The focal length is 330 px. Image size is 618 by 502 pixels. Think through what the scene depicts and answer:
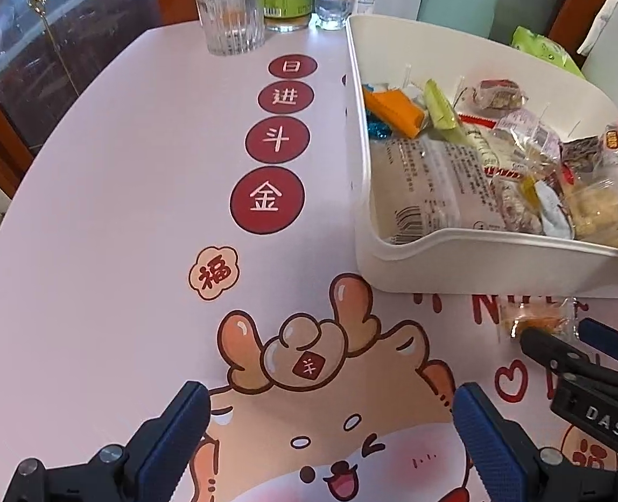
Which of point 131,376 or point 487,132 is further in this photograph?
point 487,132

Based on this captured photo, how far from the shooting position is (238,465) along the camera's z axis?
0.502ft

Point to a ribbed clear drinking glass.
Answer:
[227, 21]

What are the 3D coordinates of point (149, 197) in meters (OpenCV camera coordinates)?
(-0.127, -0.046, 0.243)

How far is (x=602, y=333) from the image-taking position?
0.518 feet

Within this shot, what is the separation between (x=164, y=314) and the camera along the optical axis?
0.20m

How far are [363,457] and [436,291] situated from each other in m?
0.11

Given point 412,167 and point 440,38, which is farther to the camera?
point 440,38

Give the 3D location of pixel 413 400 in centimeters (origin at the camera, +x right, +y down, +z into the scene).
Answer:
(6.1, 8.5, 17.1)

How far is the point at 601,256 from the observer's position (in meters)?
0.13

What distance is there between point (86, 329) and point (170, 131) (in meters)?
0.19

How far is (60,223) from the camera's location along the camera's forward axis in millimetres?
235

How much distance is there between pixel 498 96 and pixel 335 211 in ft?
0.67

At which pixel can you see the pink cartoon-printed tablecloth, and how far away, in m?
(113,200), 0.244 m

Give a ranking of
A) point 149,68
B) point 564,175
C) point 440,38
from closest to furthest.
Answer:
point 564,175
point 440,38
point 149,68

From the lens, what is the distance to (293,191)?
0.24 meters

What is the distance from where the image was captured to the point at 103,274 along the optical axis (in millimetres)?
210

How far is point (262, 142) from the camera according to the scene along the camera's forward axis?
0.885ft

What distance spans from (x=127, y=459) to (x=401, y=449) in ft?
0.49
